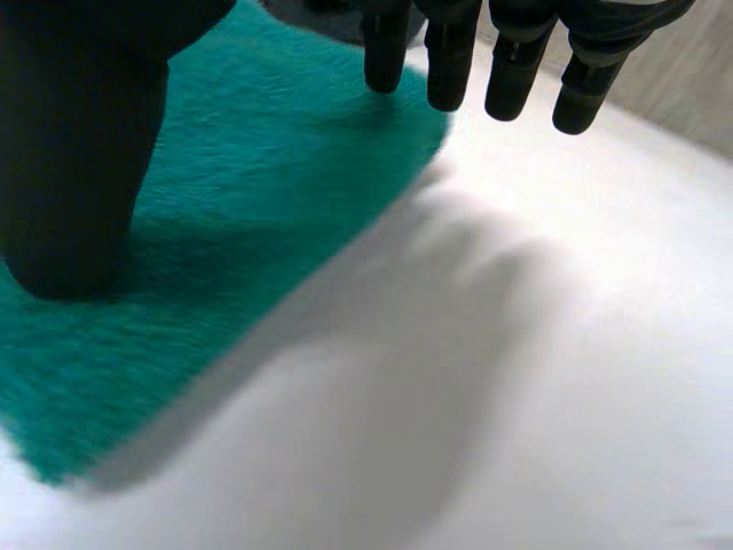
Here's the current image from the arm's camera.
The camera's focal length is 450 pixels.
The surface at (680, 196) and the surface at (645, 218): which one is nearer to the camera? the surface at (645, 218)
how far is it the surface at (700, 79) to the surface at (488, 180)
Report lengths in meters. 0.418 m
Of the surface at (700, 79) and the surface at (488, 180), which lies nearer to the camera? the surface at (488, 180)
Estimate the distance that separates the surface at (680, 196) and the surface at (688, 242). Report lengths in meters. 0.089 m
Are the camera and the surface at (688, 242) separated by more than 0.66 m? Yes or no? no
